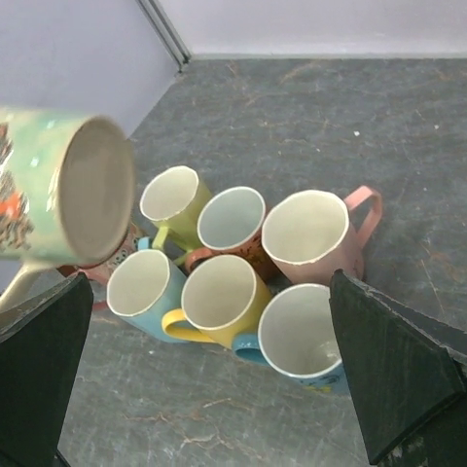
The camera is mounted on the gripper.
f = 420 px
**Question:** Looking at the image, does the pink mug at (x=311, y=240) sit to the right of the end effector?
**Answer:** Yes

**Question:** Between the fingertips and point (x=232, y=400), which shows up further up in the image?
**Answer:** The fingertips

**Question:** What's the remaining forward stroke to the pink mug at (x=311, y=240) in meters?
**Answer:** 0.181

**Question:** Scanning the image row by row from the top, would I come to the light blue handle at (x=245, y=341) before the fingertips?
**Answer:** No

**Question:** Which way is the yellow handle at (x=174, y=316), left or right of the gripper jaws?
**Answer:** left

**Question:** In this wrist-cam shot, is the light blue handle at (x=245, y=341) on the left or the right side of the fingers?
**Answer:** right

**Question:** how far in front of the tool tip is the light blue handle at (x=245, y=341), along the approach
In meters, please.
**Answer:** 0.084

